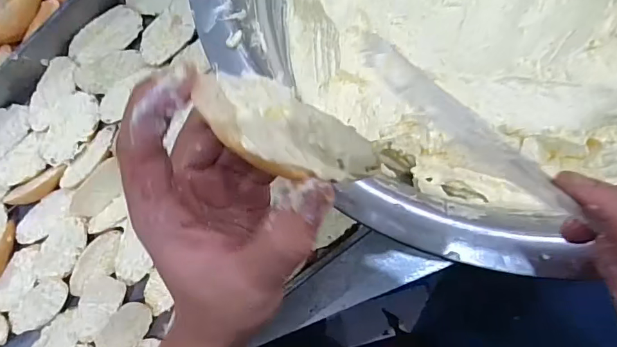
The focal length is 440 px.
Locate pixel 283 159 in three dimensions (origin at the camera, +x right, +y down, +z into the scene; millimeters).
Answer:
(-10, -5, 158)

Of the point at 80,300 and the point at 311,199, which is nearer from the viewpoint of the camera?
the point at 311,199

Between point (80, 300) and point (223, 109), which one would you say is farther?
point (80, 300)

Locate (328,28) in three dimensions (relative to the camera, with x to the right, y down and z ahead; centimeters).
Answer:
(1.6, -12.8, 39.8)

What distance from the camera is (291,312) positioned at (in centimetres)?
43.8

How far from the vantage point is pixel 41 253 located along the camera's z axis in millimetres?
459

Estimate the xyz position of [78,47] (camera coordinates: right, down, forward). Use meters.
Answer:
(-0.253, -0.137, 0.467)

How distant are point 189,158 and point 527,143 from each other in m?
0.261

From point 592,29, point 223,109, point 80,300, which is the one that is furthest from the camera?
point 80,300

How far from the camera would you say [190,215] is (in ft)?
0.629

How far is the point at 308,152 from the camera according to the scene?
0.551 feet

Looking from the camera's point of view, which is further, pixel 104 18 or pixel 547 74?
pixel 104 18

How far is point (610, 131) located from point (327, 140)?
0.842ft

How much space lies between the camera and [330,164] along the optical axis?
0.172 metres

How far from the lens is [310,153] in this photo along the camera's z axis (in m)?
0.168

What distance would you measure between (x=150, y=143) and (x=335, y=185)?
0.070 meters

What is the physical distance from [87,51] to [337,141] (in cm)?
39.7

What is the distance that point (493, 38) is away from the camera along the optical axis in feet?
1.301

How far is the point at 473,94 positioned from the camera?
13.53 inches

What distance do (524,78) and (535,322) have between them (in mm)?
231

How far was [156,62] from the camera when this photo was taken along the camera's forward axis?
1.496 ft

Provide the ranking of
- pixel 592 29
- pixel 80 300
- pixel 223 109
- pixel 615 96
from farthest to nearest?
pixel 80 300 → pixel 592 29 → pixel 615 96 → pixel 223 109

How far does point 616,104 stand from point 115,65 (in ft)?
1.453
